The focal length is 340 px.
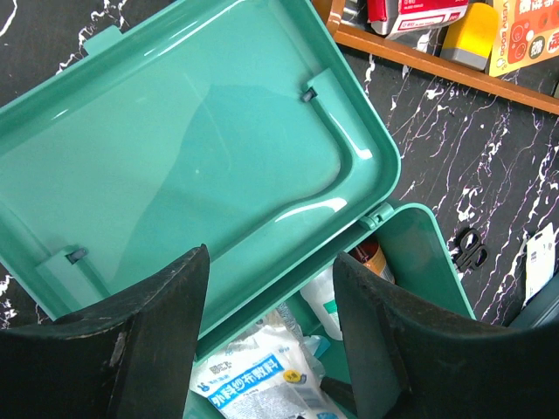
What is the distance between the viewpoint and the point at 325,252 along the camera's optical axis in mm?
210

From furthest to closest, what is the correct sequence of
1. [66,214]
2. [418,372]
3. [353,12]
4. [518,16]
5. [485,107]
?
1. [485,107]
2. [518,16]
3. [353,12]
4. [66,214]
5. [418,372]

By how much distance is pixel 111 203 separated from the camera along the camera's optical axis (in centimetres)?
20.4

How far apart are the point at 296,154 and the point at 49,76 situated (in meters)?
0.18

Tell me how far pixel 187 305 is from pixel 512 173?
1.455 feet

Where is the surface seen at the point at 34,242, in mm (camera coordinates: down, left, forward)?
(17, 135, 192)

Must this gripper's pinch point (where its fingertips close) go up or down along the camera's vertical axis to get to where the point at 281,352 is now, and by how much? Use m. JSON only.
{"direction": "down", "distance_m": 0.085}

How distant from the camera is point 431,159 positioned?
1.198ft

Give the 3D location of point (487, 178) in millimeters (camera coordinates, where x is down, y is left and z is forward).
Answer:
(-39, -253, 400)

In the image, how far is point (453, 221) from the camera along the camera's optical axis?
40.0cm

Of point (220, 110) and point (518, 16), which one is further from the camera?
point (518, 16)

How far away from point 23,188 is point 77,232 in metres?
0.04

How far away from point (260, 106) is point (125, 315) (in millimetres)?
170

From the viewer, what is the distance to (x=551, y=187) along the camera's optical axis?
44.1cm

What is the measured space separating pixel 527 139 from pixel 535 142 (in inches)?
0.62

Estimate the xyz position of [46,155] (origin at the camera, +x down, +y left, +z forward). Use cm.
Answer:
(-3.2, 12.9, 19.3)

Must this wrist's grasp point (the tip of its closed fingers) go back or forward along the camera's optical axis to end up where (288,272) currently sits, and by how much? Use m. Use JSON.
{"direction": "forward", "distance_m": 0.063}

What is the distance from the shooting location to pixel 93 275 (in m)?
0.20

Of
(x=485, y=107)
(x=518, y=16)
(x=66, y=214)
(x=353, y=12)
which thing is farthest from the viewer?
(x=485, y=107)

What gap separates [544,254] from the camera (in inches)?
18.18

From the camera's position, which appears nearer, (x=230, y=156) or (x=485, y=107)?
(x=230, y=156)

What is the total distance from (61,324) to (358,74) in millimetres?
311

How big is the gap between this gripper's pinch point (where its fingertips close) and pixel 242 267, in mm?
65

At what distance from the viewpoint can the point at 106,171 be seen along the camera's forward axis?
0.663 feet

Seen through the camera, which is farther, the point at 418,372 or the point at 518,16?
the point at 518,16

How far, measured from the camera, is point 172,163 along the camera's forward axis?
21.0 centimetres

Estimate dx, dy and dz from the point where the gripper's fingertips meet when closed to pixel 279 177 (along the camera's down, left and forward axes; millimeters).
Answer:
(-41, -6, 71)
